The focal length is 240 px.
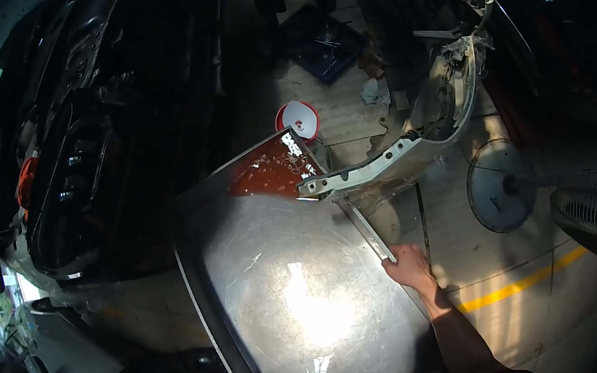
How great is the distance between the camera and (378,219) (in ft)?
3.49

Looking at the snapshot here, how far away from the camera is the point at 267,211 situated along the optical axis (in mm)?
700

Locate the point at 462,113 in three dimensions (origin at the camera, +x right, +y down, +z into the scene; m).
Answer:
(0.400, -0.181, 0.480)

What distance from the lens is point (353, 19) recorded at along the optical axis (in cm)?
107.3

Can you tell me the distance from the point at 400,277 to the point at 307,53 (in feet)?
3.72

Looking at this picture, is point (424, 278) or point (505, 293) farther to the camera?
point (505, 293)

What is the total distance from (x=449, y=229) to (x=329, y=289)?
73.3 cm

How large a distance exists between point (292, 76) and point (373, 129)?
0.50 metres

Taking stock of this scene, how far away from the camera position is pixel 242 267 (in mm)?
632

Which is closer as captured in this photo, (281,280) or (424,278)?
(424,278)

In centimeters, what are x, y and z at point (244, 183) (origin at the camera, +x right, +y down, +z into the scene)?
(-16.3, -0.9, 72.8)

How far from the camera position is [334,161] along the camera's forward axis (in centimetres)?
109.6

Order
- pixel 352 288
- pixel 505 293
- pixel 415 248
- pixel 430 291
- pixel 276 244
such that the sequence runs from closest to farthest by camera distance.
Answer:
pixel 430 291
pixel 415 248
pixel 352 288
pixel 276 244
pixel 505 293

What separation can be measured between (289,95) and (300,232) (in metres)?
0.79

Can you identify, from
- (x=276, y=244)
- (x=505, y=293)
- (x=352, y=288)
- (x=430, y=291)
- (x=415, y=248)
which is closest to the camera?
(x=430, y=291)

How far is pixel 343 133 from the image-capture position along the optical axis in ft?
3.60

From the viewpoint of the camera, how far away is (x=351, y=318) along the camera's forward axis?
509 mm

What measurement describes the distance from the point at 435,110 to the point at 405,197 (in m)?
0.47

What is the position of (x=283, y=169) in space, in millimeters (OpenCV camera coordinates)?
(-42, -49, 706)

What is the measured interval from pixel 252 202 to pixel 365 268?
0.37 m

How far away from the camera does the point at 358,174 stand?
0.43 metres

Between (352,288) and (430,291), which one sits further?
(352,288)

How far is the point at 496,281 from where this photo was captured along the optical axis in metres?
0.87
